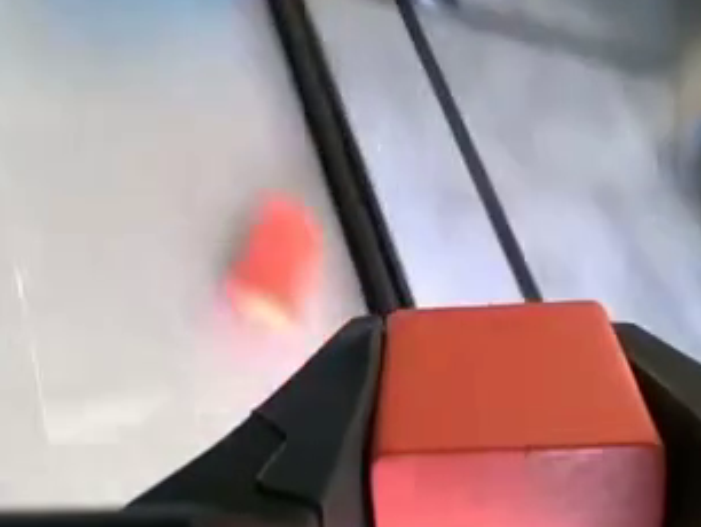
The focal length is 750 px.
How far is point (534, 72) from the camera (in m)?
2.501
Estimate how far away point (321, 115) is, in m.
0.438
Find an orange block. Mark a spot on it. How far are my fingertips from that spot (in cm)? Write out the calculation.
Where the fingertips would meet: at (483, 363), depth ≈ 10.9 cm
Orange block: at (518, 450), depth ≈ 7.4 cm
Forward = object depth - fingertip depth = 7.4 - 10.9 = -3.5 cm
Right of the fingertips ≈ 0.0 cm
Down from the fingertips ≈ 0.3 cm
Distance = √(forward² + right² + down²) = √((-3.5)² + 0.0² + 0.3²) = 3.5 cm
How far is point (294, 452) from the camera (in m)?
0.066
